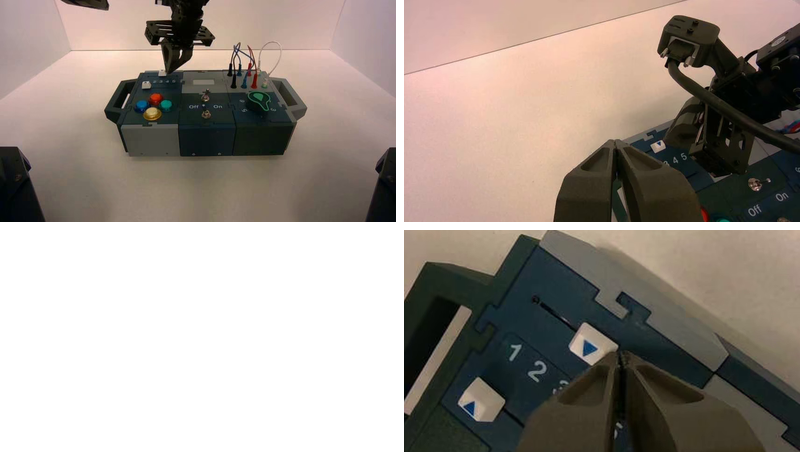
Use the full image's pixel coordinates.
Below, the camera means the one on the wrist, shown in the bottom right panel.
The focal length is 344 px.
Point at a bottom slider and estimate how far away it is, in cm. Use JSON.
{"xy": [481, 400], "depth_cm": 16.0}
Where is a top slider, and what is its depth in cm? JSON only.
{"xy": [592, 347], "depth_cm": 15.7}
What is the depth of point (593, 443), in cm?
7.1
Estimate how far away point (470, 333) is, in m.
0.172
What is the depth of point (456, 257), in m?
0.269
